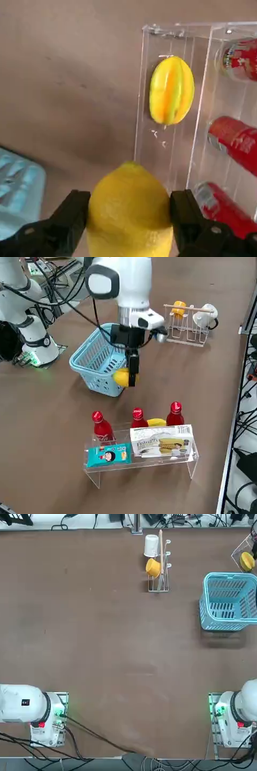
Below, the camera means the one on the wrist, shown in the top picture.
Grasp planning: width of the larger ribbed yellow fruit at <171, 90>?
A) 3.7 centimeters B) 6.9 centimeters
B) 6.9 centimeters
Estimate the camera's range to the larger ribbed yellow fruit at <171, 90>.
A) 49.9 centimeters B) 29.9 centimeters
B) 29.9 centimeters
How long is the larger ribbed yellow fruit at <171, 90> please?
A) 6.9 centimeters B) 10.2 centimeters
B) 10.2 centimeters
